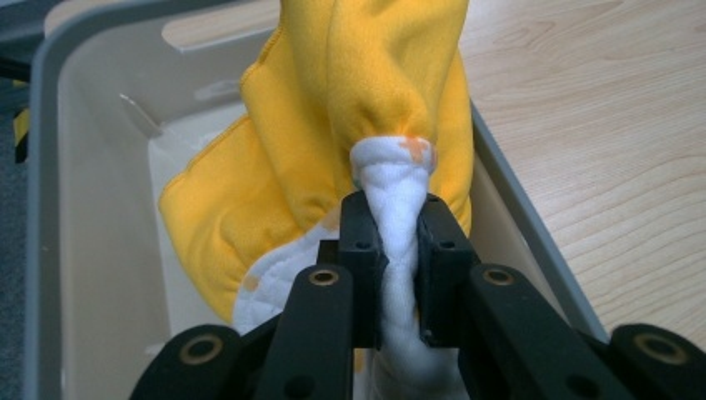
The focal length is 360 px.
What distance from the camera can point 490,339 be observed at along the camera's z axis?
0.204 feet

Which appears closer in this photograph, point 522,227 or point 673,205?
point 522,227

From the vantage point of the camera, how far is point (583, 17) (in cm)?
31.3

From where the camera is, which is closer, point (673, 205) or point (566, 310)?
point (566, 310)

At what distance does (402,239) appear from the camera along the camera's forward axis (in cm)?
9.0

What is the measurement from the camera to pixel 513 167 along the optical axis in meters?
0.254

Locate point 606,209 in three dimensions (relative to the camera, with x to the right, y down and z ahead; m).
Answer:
(0.170, 0.006, 0.241)

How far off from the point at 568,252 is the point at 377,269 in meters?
0.199

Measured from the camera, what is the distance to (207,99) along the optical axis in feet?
0.864

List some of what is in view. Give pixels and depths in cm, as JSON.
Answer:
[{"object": "white underside", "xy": [393, 175], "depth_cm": 9.3}, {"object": "grey plastic bin", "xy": [50, 207], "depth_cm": 15.5}]

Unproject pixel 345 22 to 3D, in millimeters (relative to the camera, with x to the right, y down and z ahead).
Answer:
(-2, -47, 94)

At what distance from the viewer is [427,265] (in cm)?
8.1

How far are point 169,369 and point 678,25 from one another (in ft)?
1.421

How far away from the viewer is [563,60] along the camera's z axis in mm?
293

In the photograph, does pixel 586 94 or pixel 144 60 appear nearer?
pixel 144 60

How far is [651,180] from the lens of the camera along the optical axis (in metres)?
0.249

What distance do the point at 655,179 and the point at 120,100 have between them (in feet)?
1.188

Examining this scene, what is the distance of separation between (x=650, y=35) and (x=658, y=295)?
0.224 metres
